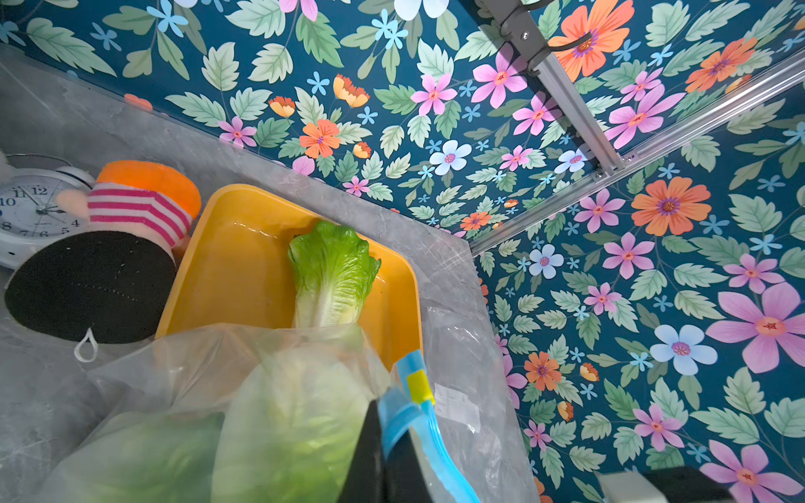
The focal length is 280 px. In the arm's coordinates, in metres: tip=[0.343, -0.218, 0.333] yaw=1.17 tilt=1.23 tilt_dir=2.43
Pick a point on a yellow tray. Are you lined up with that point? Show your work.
Yellow tray: at (235, 269)
Where the gripper would land, going straight down: (191, 456)
Error right in the image: about -0.023 m, after correcting for the viewing angle (in raw pixels, the point is right of the landing spot)
Error up in the image: about 0.202 m
Image right, in the arm's axes = (cos(yaw), sin(yaw)) = (cos(1.17), sin(1.17)) = (0.390, 0.921)
Image up, in the arm's axes = (-sin(yaw), cos(yaw)) = (-0.921, 0.390)
Move = error right * image right + error up * image up = -0.023 * (0.390, 0.921) + 0.202 * (-0.921, 0.390) = (-0.195, 0.058) m
Target = tip + move = (0.343, -0.218) + (-0.195, 0.058) = (0.148, -0.160) m
Length of the move = sqrt((-0.195)^2 + 0.058^2) = 0.203 m
Lined up (within 0.02 m)? 0.203 >= 0.02, so no
